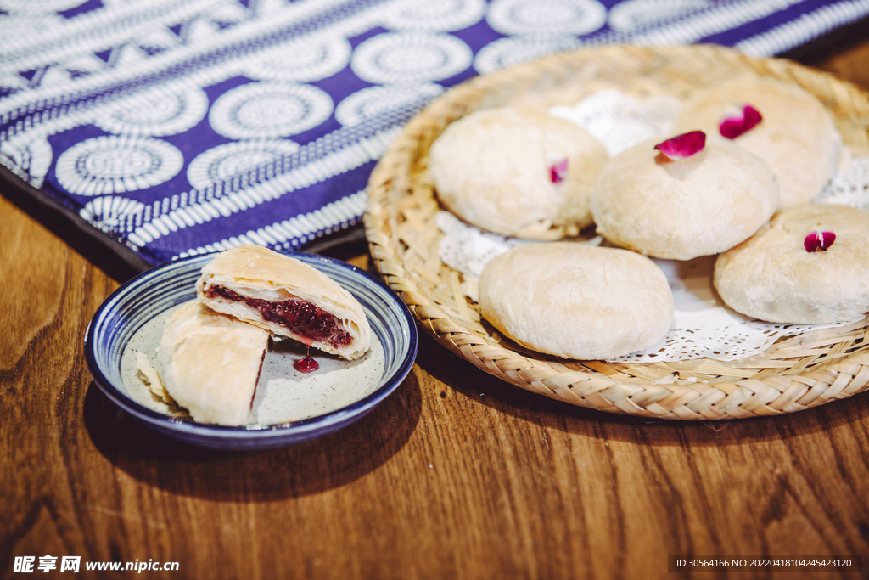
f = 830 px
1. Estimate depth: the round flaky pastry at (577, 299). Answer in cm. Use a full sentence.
The camera sees the round flaky pastry at (577, 299) at a depth of 32.3 cm.
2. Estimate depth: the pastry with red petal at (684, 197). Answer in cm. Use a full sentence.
The distance from the camera to the pastry with red petal at (684, 197) is 34.7 cm.
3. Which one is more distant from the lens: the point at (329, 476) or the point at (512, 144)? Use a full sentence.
Of the point at (329, 476) and the point at (512, 144), the one with the larger depth is the point at (512, 144).
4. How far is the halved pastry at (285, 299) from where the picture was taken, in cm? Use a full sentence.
The distance between the camera and the halved pastry at (285, 299) comes out to 31.5 cm.
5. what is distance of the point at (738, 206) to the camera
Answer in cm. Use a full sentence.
The image puts the point at (738, 206) at a depth of 34.5 cm.
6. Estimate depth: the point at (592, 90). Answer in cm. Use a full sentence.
The point at (592, 90) appears at a camera distance of 46.8 cm.
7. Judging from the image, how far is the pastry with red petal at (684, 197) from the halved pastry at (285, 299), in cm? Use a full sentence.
The actual distance between the pastry with red petal at (684, 197) and the halved pastry at (285, 299) is close to 16.8 cm.
